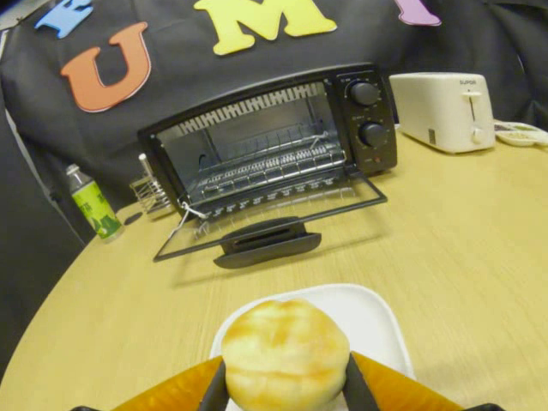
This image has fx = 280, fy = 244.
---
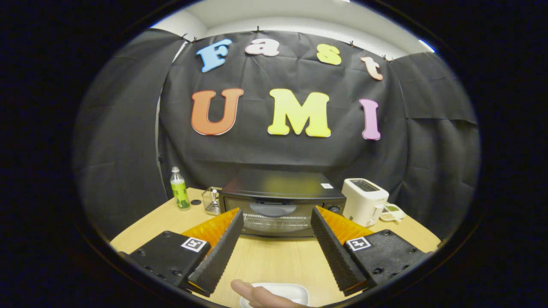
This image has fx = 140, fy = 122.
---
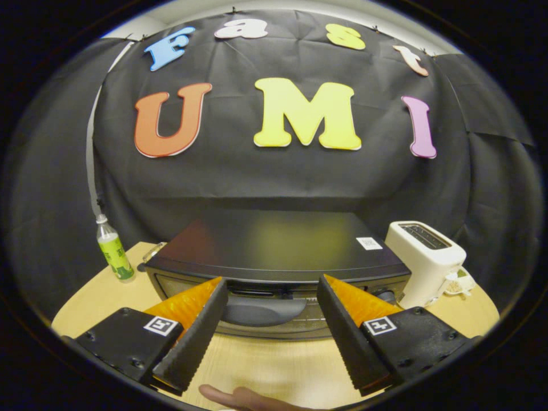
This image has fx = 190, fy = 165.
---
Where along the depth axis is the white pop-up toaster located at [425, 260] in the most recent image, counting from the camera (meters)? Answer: 0.232 meters
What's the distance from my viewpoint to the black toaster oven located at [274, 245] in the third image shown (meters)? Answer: 0.242 meters
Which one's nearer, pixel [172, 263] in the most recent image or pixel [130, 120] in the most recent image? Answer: pixel [172, 263] in the most recent image
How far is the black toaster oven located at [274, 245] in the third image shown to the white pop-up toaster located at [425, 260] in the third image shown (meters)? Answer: 0.270 meters
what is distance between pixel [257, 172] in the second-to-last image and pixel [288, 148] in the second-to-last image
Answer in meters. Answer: 0.280 meters
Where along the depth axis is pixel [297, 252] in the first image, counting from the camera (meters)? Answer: 0.274 meters
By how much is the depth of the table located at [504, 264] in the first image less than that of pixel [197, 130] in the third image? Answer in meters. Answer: 0.371 meters
